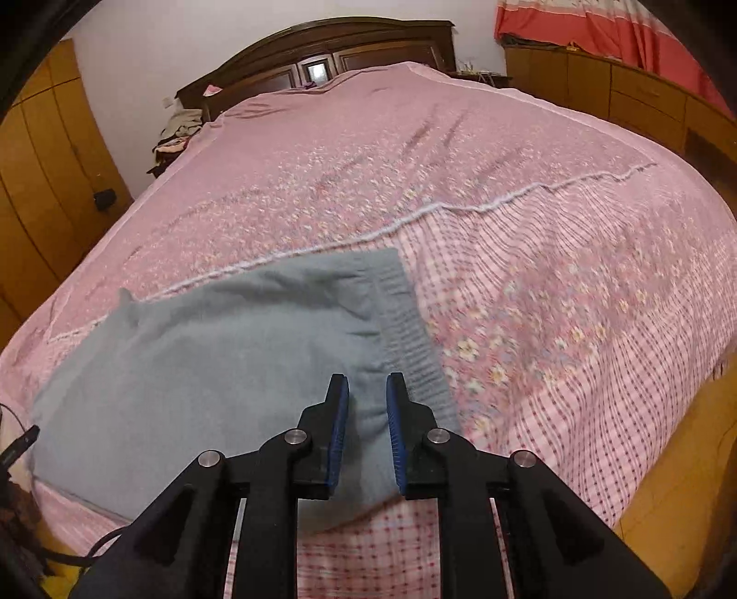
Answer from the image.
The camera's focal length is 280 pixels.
Which has the larger distance to the camera, pixel <135, 267> or the waistband at <410, 323>? Answer in a sentence. -> Pixel <135, 267>, it's more distant.
Which has the larger distance to the camera, pixel <219, 249> or pixel <565, 415>? Answer in a sentence. -> Pixel <219, 249>, it's more distant.
Which has the larger distance to the camera, pixel <488, 426> or pixel <248, 361>? Answer in a sentence. -> Pixel <248, 361>, it's more distant.
